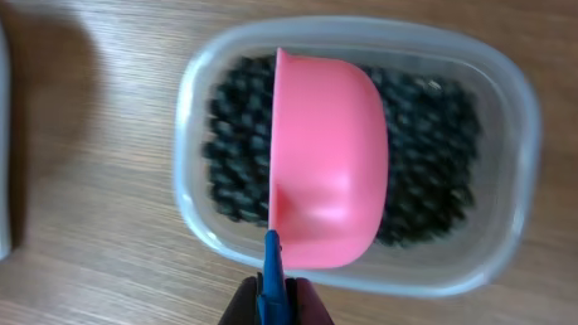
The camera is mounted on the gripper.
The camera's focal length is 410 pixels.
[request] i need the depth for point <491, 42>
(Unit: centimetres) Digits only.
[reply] 23.1
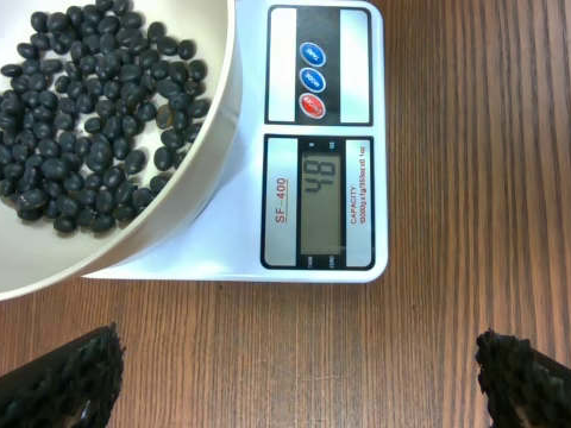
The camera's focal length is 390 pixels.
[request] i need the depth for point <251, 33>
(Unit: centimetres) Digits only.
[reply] 20.7
